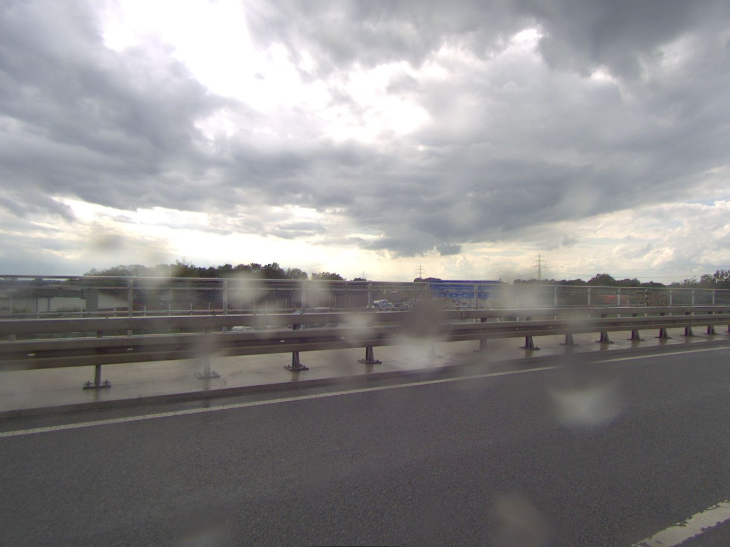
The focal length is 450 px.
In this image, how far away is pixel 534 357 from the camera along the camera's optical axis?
27.6ft

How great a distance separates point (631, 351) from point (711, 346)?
9.68ft

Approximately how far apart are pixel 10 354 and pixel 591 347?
32.4 feet

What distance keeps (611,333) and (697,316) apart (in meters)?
3.29

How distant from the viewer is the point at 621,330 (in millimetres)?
12877

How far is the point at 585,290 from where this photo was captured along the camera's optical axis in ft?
52.3

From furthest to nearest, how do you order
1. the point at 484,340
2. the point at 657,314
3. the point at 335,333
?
the point at 657,314 > the point at 484,340 > the point at 335,333

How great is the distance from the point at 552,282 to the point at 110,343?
13493 mm

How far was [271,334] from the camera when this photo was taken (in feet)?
21.0

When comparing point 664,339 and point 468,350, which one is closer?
point 468,350

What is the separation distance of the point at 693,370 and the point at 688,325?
8581 mm

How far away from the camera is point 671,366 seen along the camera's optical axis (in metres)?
7.91

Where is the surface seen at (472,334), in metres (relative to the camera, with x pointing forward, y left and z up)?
(8.41, -2.01, -1.09)

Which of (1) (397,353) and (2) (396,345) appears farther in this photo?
(2) (396,345)

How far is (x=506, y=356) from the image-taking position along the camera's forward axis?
26.9 ft

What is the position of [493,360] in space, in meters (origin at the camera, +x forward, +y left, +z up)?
(7.98, -2.28, -1.48)

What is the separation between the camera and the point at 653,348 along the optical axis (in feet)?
33.4

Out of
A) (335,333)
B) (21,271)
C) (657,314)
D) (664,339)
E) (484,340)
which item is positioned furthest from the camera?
(657,314)

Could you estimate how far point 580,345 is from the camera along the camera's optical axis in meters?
9.79

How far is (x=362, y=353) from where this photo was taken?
7.78 meters

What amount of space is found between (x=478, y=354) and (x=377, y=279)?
3.72m

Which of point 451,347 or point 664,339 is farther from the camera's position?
point 664,339

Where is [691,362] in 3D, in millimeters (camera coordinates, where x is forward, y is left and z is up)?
(8369, -6037, -1582)
